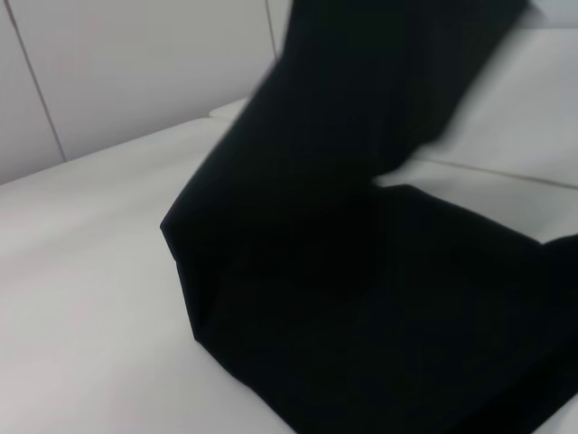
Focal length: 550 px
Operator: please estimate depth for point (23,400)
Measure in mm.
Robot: Looks like 326 mm.
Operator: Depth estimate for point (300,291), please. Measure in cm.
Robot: About 36.5 cm.
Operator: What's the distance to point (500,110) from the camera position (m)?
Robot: It's 0.654 m away.
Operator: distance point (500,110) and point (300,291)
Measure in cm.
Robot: The distance is about 41.5 cm.
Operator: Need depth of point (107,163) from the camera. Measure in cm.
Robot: Somewhere near 73.8 cm.
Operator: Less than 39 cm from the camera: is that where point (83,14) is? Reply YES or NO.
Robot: NO
